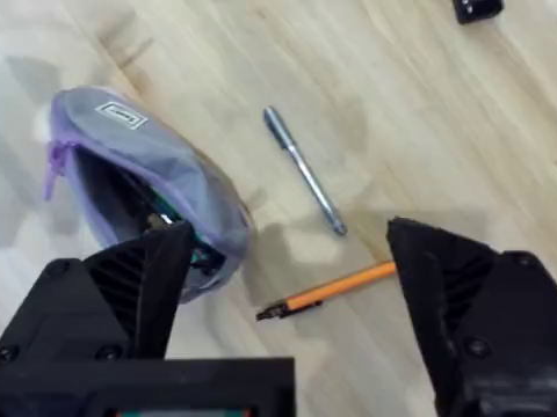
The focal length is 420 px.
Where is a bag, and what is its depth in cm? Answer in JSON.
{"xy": [168, 185], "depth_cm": 32.8}
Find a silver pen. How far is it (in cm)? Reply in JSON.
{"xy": [274, 121], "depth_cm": 40.9}
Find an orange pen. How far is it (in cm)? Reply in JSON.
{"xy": [297, 302], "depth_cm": 40.4}
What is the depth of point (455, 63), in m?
0.409
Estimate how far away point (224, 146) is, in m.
0.420
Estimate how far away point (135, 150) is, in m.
0.344
